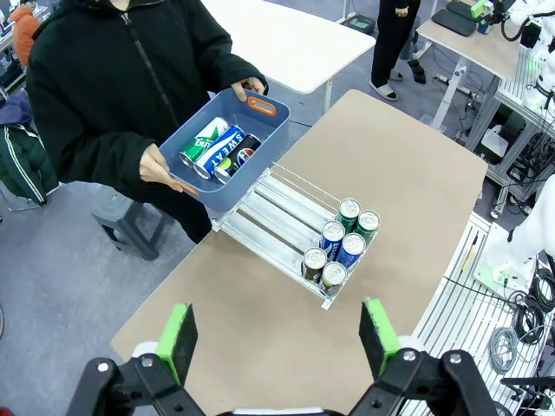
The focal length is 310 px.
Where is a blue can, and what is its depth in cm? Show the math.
Pixel: (351, 249)
Edges: (340, 248), (361, 256)
Apparent span = sqrt((361 - 340)^2 + (256 - 248)^2) = 22 px
True span: about 4.9 cm
Distance = focal length * true span / apparent span = 310 * 4.9 / 22 = 69.0 cm
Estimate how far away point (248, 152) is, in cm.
70.9
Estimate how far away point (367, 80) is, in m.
2.514
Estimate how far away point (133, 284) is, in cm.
168.3
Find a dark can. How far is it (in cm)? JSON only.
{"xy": [239, 155], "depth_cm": 69.9}
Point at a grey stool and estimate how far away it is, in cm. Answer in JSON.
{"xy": [116, 211], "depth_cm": 144.2}
